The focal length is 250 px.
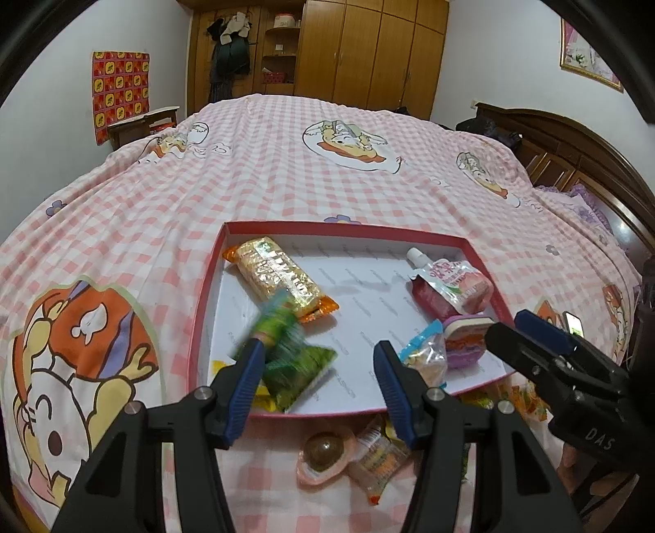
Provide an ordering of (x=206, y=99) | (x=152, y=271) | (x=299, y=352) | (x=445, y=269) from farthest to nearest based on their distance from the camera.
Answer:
1. (x=206, y=99)
2. (x=445, y=269)
3. (x=152, y=271)
4. (x=299, y=352)

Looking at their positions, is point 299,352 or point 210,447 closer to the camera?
point 210,447

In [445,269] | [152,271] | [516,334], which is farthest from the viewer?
[445,269]

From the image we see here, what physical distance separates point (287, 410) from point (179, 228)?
0.213 metres

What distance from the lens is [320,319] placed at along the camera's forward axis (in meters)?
0.204

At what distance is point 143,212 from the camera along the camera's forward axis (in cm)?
28.5

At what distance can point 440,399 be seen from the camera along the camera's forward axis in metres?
0.070

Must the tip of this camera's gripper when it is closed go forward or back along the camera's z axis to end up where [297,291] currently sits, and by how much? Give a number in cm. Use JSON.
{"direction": "forward", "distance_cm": 6.6}

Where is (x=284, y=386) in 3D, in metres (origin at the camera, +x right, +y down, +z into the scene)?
(-0.020, 0.065, 0.143)

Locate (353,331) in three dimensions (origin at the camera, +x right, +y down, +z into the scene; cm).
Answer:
(3.0, 4.2, 20.1)

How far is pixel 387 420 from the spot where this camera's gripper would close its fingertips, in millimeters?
77

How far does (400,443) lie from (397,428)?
0.081 meters

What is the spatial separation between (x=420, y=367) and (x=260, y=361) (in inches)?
4.13

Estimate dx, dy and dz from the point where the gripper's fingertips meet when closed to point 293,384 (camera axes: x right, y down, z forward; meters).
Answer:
(-0.014, 0.029, 0.014)

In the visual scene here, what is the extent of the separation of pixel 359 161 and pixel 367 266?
408 millimetres

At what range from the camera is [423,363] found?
0.490 ft

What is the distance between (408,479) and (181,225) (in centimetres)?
31.6

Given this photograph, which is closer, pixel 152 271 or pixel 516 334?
pixel 516 334

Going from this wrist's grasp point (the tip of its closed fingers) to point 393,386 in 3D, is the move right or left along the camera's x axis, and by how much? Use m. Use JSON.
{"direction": "right", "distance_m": 0.029}

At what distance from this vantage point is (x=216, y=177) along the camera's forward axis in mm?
374

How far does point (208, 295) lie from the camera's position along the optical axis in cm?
18.4

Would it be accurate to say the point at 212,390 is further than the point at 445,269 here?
No

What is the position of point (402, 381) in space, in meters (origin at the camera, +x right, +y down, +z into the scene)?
(0.031, 0.037, 0.082)

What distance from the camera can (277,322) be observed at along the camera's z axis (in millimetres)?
152

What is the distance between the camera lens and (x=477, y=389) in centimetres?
16.6

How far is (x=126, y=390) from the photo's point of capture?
5.24 inches

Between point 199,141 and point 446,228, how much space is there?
61.8 centimetres
